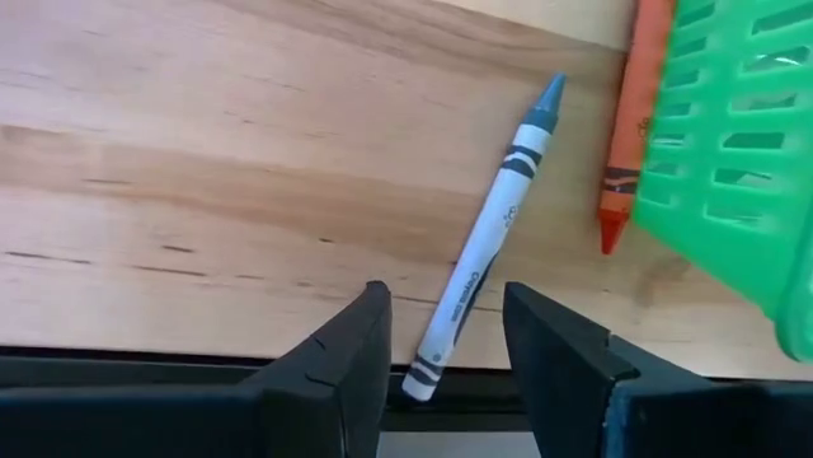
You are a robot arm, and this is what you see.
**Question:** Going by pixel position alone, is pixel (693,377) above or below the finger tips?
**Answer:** below

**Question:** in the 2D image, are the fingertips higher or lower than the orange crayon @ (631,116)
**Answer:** lower

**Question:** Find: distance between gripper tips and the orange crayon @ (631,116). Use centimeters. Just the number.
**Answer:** 6.6

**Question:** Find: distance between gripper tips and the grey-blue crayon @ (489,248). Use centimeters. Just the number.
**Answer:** 1.6

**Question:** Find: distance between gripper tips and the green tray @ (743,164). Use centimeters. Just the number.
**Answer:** 6.9

